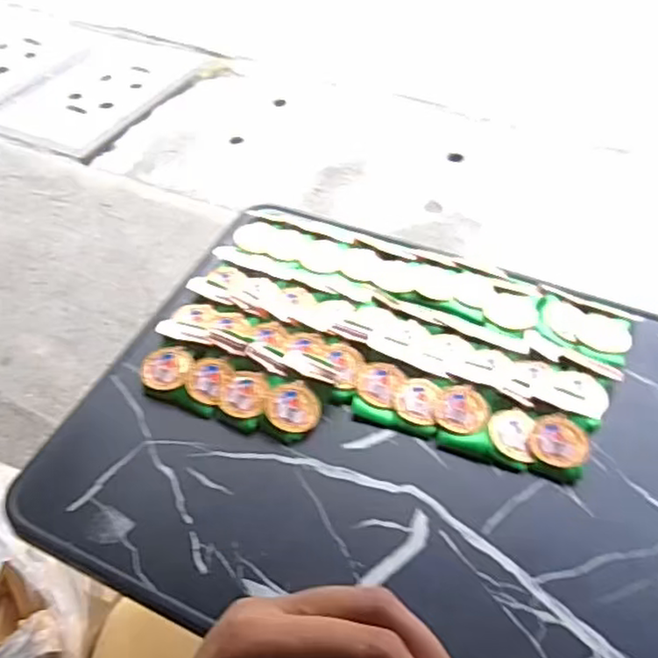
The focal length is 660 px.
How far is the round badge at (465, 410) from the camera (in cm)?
47.6
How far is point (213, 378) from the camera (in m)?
0.495
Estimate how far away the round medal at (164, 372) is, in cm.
50.4
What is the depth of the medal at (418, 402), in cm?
48.4
